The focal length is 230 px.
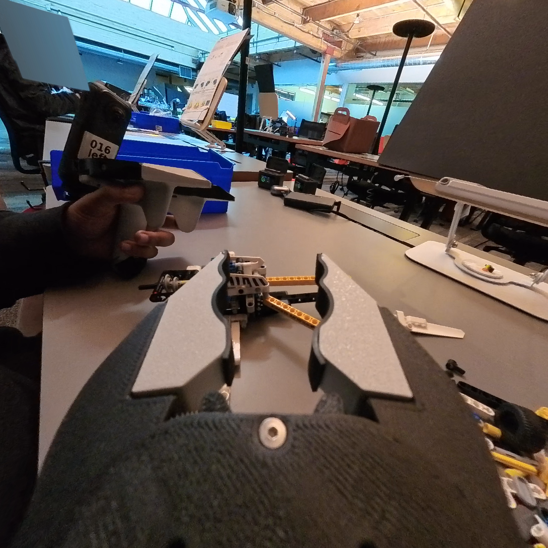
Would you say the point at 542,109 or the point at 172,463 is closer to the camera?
the point at 172,463

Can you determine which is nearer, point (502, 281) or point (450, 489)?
point (450, 489)

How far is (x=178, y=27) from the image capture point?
4.721 metres

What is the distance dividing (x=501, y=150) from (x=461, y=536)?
46.5cm

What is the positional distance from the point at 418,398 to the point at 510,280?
50.6 centimetres

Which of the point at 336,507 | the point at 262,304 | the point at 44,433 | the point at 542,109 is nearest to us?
the point at 336,507

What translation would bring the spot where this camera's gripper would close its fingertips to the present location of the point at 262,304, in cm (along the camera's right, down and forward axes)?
(-1.2, 4.6, 8.7)

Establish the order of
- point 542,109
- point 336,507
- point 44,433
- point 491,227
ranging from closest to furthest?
point 336,507, point 44,433, point 542,109, point 491,227

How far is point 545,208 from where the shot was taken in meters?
0.280

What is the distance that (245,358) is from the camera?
0.682ft

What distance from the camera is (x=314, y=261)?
0.382 m

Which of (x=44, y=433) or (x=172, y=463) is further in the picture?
(x=44, y=433)

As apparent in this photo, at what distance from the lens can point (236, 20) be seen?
471.2 centimetres

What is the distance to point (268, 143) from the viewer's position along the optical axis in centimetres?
264.1

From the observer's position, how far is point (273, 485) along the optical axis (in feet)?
0.140

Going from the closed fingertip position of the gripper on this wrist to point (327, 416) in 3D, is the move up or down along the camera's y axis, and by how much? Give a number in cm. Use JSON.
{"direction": "down", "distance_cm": 4.7}

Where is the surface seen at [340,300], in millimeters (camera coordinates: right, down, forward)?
(27, 11, 94)

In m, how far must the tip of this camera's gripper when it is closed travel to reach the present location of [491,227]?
2.212

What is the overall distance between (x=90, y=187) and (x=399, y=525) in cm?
34.4

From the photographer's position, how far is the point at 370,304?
3.63 inches

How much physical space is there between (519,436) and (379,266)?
26.7 cm

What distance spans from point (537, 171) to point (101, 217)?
53.6cm

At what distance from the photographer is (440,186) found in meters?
0.364

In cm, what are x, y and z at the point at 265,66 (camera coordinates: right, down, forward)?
(-8.1, -207.7, 230.0)

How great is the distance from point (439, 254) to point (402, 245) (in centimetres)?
6.9

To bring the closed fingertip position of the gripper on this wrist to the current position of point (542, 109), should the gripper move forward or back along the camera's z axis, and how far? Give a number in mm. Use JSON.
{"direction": "forward", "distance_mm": 152}

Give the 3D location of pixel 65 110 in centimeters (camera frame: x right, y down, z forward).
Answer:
(-131.7, -102.9, 145.0)
